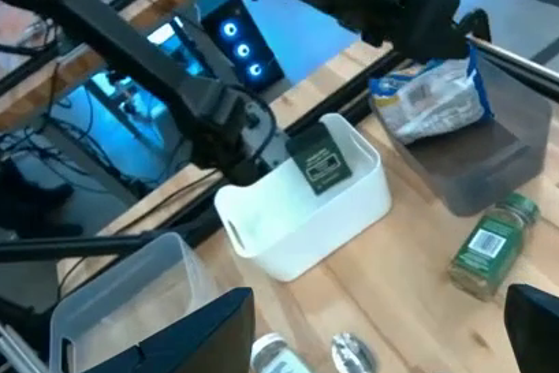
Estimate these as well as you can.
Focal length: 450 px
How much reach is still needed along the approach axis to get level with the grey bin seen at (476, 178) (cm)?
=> 35.2 centimeters
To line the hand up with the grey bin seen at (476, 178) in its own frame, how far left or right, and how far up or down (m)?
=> right: 0.121 meters / down: 0.051 meters
